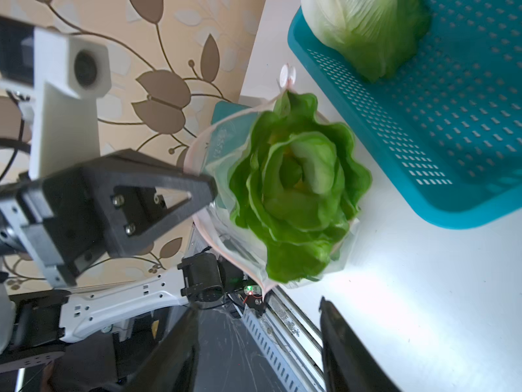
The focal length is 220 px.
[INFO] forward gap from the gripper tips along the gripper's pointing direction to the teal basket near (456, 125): 20 cm
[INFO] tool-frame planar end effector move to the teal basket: right 23 cm; up 4 cm
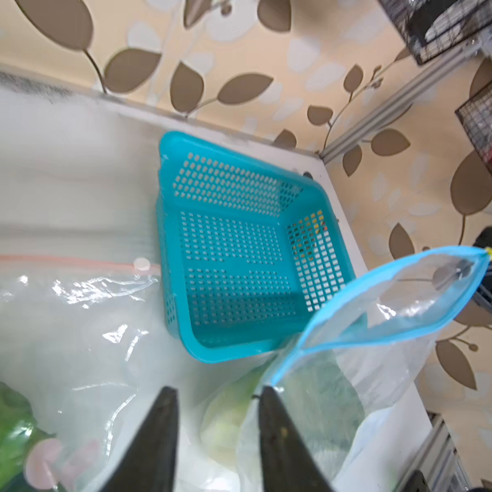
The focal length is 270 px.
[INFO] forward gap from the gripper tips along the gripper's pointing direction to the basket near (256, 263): 37 cm
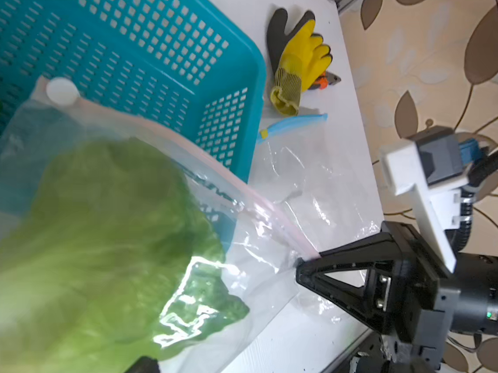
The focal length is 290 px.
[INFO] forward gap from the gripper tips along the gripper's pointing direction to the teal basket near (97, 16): 32 cm
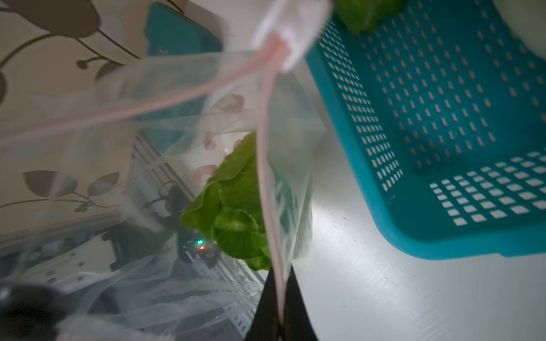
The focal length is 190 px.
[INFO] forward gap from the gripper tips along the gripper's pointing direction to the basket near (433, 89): 17 cm
